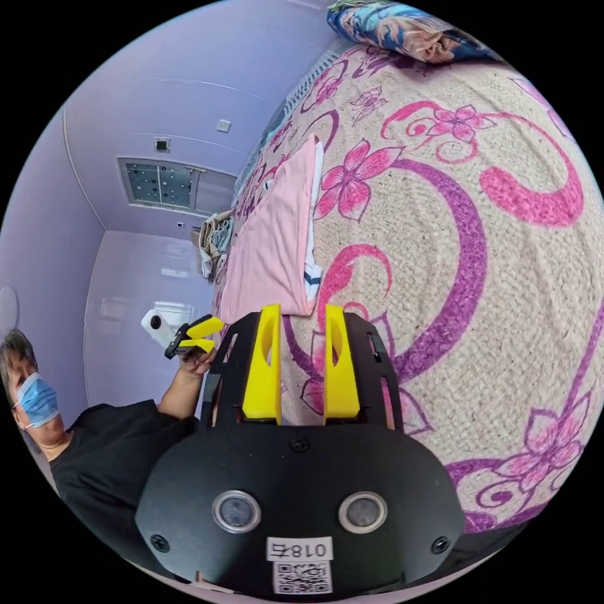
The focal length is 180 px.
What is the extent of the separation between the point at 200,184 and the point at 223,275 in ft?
5.004

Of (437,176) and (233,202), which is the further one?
(233,202)

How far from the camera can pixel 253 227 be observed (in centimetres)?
53.8

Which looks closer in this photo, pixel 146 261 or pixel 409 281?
pixel 409 281

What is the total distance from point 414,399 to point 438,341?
0.145 ft

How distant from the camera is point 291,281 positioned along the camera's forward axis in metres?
0.263

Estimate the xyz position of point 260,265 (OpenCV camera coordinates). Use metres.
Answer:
(-0.102, -0.103, 0.426)

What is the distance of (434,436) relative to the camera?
79mm

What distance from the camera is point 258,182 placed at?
24.57 inches

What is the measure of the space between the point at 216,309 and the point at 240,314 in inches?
23.80

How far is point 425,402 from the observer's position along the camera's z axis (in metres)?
0.093

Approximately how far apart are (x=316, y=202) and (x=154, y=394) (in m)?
3.421

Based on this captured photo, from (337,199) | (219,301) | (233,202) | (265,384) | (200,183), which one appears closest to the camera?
(265,384)

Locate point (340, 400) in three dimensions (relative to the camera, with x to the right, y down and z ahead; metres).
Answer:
(0.015, 0.036, 0.064)

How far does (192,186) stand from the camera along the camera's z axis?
5.235ft

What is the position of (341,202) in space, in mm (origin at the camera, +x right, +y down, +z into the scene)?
(48, -128, 193)

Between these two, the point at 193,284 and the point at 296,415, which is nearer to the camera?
the point at 296,415

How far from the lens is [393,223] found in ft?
0.444

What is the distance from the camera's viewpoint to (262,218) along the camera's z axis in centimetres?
47.6

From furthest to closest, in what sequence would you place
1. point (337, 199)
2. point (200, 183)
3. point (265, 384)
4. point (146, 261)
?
point (146, 261) → point (200, 183) → point (337, 199) → point (265, 384)

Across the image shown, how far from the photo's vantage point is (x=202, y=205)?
6.458 ft

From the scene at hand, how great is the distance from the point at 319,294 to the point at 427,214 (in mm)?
138

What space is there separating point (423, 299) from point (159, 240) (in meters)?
3.767
